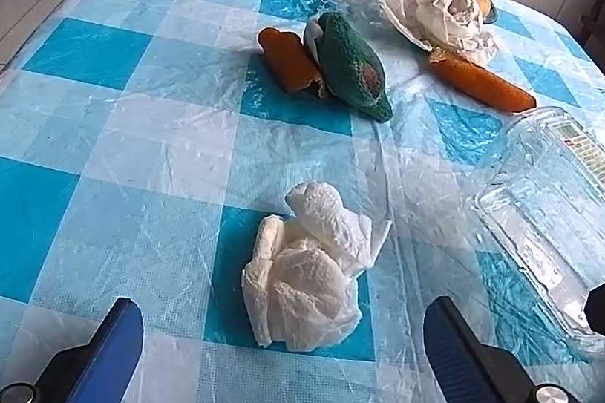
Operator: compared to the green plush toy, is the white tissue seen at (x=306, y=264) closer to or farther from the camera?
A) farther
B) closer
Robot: B
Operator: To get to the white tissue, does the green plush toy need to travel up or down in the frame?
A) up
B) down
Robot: B
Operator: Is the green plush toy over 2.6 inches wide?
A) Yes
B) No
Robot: B
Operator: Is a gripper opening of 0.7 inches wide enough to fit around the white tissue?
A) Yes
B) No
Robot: B
